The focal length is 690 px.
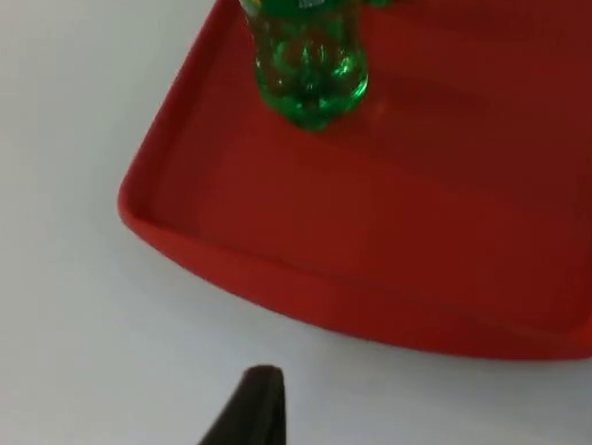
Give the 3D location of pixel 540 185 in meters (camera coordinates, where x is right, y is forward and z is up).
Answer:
(0.126, 0.360, 0.019)

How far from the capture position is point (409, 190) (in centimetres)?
36.7

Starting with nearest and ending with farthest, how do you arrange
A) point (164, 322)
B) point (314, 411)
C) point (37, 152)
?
point (314, 411) < point (164, 322) < point (37, 152)

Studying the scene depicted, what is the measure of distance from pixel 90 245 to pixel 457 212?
0.638 feet

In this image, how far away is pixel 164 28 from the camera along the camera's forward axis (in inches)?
17.33

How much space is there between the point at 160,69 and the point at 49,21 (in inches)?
3.47

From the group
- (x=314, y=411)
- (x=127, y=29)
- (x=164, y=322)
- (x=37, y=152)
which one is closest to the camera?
(x=314, y=411)

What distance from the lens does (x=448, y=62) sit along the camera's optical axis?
0.402 m

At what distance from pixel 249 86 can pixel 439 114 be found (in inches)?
4.38

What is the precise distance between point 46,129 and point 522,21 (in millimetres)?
287

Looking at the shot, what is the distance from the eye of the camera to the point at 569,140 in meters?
0.370

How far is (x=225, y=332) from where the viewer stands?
1.130 feet

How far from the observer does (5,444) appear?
333 millimetres

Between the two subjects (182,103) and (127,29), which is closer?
(182,103)

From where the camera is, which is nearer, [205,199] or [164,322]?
[164,322]

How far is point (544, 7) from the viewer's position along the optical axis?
0.413 metres

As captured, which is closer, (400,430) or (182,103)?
(400,430)

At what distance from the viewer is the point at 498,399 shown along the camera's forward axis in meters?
0.314

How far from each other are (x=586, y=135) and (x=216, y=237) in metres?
0.203

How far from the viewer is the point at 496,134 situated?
377 millimetres

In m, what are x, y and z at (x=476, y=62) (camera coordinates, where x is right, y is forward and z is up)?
(0.103, 0.400, 0.092)

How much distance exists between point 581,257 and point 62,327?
0.852 feet

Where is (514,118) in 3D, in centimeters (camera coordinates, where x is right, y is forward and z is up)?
(12.0, 38.0, 5.7)
